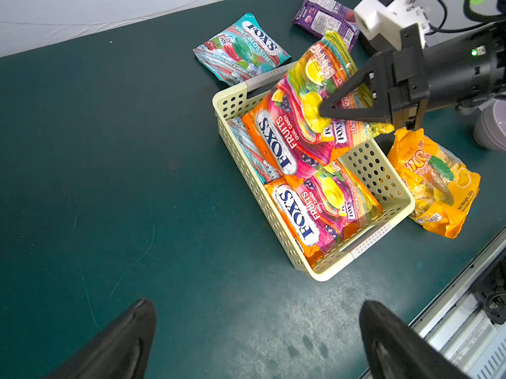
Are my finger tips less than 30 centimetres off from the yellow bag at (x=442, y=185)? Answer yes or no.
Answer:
No.
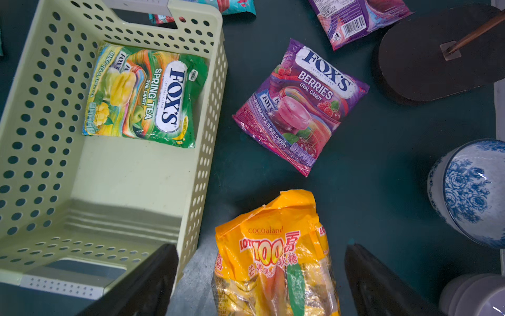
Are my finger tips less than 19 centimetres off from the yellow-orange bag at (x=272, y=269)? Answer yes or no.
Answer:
Yes.
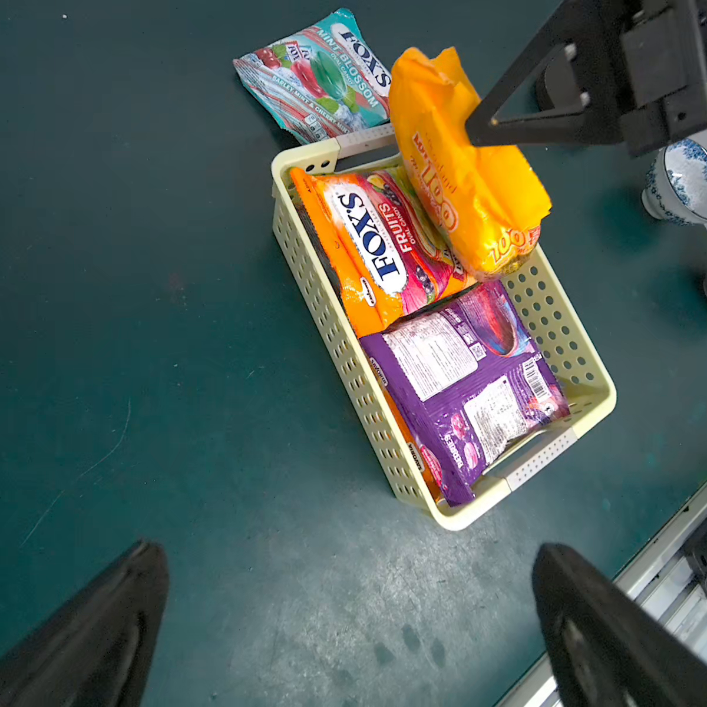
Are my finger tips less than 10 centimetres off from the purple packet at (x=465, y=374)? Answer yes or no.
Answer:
No.
